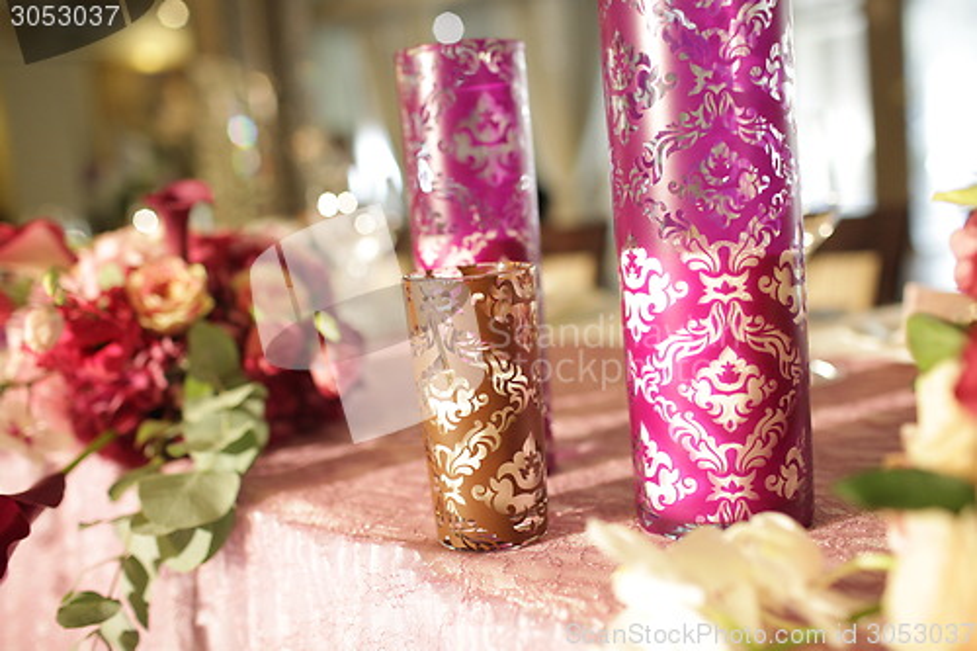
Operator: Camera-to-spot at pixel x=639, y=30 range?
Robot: In this image, the depth of the spot at pixel x=639, y=30 is roughly 686 mm.
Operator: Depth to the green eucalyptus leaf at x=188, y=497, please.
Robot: The estimated depth of the green eucalyptus leaf at x=188, y=497 from the camera is 802 mm.
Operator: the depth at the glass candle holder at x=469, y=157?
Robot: Along the camera's viewing axis, the glass candle holder at x=469, y=157 is 804 mm out.
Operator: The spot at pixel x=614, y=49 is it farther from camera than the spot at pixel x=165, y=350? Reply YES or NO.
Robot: NO
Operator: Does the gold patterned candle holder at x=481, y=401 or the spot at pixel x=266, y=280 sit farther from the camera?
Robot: Of the gold patterned candle holder at x=481, y=401 and the spot at pixel x=266, y=280, the camera is farther from the spot at pixel x=266, y=280.
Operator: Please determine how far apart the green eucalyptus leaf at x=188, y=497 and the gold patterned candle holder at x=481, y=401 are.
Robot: As the crow flies, the green eucalyptus leaf at x=188, y=497 to the gold patterned candle holder at x=481, y=401 is 197 mm.
